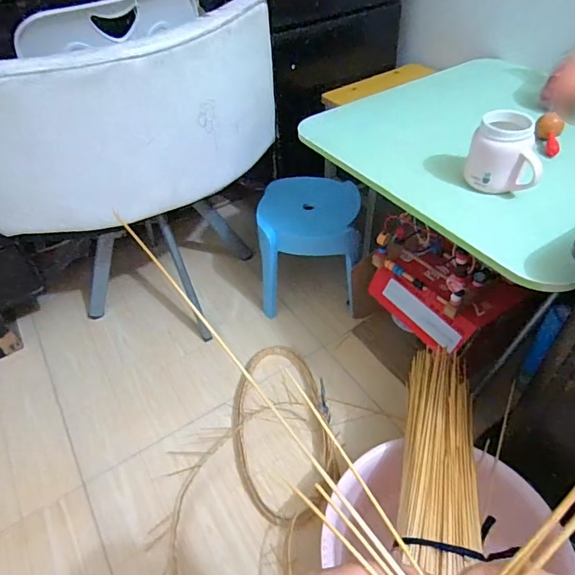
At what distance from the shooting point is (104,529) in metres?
0.79

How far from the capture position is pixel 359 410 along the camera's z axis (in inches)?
36.83

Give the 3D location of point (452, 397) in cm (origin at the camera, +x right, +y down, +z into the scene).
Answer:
(27.2, 18.1, 72.8)

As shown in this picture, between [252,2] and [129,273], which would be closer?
[252,2]

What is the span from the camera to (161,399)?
3.254 feet

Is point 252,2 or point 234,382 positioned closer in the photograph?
point 252,2

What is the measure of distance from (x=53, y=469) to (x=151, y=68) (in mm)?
758

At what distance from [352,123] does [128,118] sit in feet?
1.35

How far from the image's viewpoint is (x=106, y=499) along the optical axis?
2.701 feet

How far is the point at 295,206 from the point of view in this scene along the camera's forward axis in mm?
1064

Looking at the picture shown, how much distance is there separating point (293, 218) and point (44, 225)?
52.9 cm

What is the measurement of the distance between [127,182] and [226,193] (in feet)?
2.19

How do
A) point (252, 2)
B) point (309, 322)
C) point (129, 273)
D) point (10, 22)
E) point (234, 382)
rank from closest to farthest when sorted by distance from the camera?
point (10, 22) < point (252, 2) < point (234, 382) < point (309, 322) < point (129, 273)

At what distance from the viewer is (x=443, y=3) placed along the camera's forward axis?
1061mm

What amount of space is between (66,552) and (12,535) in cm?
11.3

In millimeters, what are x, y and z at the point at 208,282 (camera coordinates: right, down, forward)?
(-218, -13, 1220)

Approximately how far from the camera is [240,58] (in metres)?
0.81

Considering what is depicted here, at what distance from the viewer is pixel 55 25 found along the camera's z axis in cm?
71.9

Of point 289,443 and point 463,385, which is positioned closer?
point 463,385

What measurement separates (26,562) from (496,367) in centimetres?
92.6

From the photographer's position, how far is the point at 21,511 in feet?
2.67

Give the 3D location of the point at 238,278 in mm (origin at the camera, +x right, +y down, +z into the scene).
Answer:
(-136, -24, 1240)

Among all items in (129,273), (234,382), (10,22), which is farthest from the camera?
(129,273)
